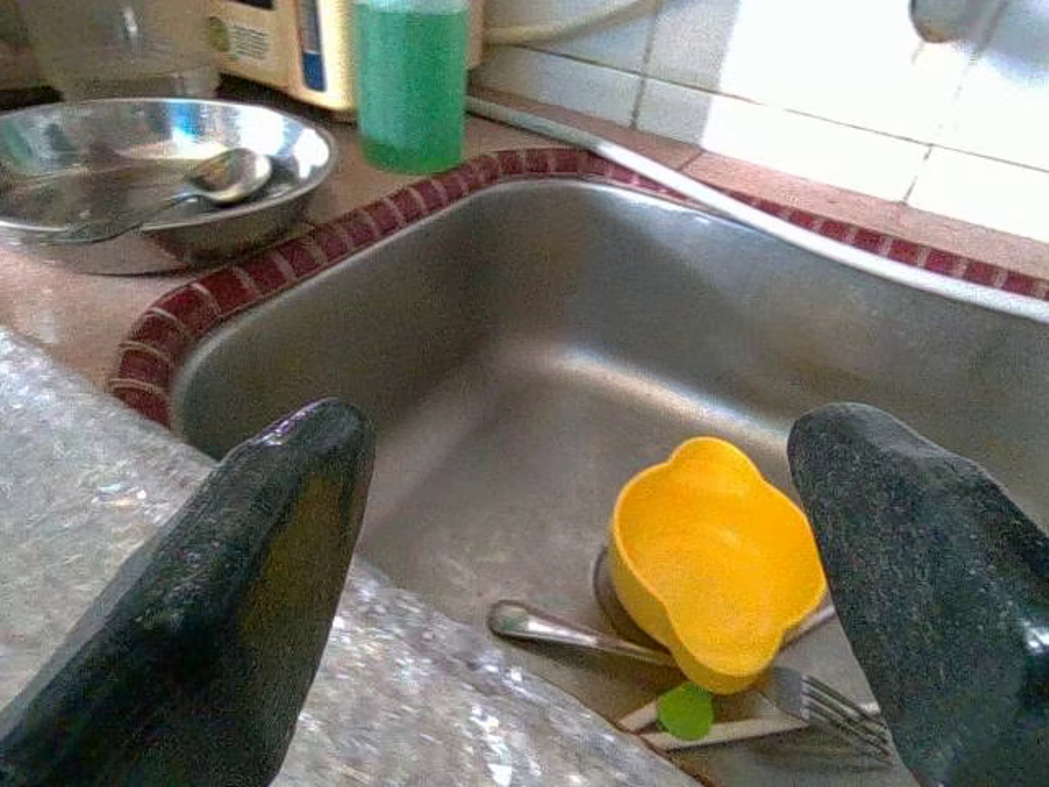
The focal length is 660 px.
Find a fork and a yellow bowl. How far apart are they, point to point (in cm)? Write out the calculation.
Fork: pixel (787, 705), depth ~ 30.5 cm
Yellow bowl: pixel (715, 556), depth ~ 34.3 cm
Gap in the image plane ~ 6.5 cm
Depth gap = 34.3 - 30.5 = 3.8 cm
Total distance = sqrt(gap in the image plane**2 + depth gap**2) = sqrt(6.5**2 + 3.8**2) = 7.5 cm
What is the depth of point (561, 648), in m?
0.324
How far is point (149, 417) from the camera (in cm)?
20.9
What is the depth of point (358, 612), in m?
0.129
